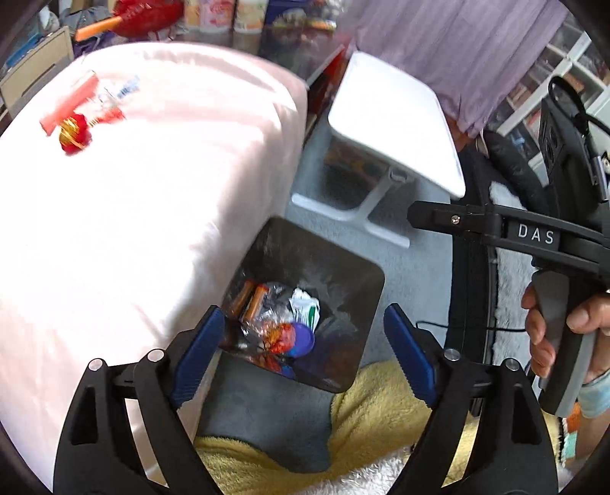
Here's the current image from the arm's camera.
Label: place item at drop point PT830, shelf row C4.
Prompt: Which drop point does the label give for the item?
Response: The label gives drop point PT830.

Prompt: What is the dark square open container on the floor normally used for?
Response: It is normally used to hold rubbish that is being thrown away.

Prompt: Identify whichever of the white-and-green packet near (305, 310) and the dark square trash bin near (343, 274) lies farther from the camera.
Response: My answer is the white-and-green packet.

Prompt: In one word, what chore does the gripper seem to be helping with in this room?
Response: Tidying

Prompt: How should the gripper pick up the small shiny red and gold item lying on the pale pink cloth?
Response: Gently, with a light pinch.

